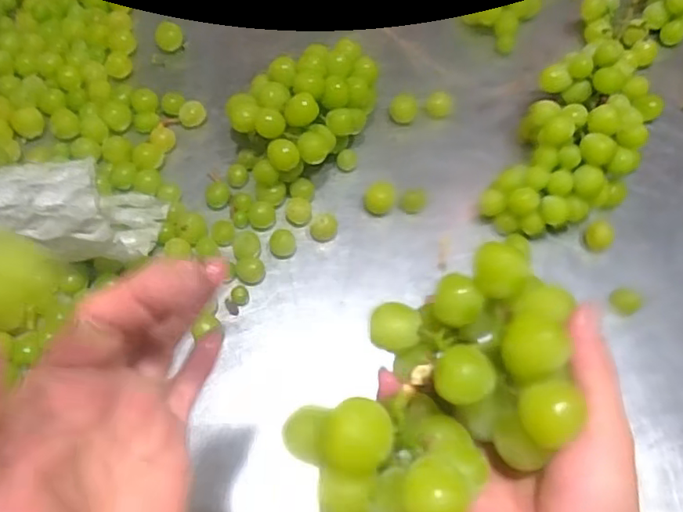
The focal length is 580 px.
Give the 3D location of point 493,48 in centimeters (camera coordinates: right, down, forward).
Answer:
(17.1, -23.5, 66.1)

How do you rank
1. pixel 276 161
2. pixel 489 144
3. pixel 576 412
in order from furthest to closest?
pixel 489 144 > pixel 276 161 > pixel 576 412

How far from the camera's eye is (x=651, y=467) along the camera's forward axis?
0.452 m

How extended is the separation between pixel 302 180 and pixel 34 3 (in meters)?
0.367

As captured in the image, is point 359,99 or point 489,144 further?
point 489,144

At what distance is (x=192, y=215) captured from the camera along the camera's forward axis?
525 mm

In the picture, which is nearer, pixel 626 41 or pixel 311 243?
pixel 311 243

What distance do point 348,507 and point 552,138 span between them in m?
0.408

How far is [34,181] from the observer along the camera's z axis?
429 mm

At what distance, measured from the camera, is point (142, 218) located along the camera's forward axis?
20.02 inches

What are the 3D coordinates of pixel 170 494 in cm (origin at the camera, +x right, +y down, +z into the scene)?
(-6.4, 8.9, 21.8)

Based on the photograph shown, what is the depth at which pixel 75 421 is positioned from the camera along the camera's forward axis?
0.191 metres

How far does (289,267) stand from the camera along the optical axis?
0.519 meters

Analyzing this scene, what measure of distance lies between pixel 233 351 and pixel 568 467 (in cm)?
30.9

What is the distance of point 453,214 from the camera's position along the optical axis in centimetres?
55.0

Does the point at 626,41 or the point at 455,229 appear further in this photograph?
the point at 626,41

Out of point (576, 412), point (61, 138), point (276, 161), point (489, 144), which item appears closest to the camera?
point (576, 412)

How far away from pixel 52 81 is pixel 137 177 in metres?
0.158

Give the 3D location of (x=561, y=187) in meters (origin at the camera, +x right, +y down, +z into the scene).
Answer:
(0.195, -0.061, 0.520)

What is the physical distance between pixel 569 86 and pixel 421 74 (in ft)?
0.536

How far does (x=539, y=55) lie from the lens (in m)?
0.660

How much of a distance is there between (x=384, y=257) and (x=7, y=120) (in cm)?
38.8

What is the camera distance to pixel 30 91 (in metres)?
0.575
